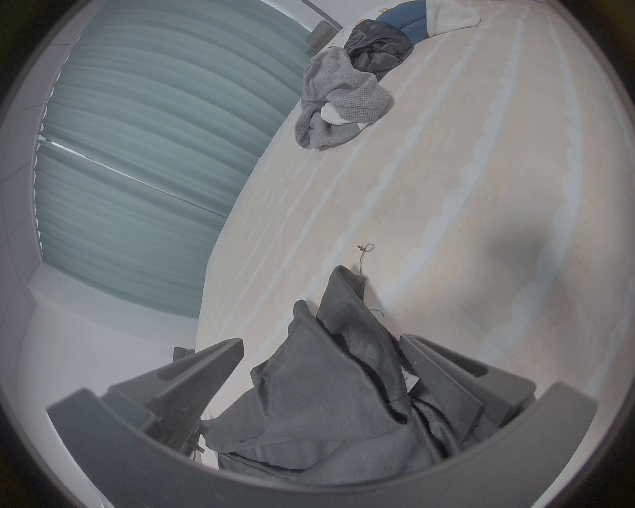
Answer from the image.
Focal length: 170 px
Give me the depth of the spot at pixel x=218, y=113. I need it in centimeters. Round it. 91
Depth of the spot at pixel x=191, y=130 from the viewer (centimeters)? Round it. 90
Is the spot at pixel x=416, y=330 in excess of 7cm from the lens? yep
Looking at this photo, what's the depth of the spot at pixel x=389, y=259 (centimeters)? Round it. 13
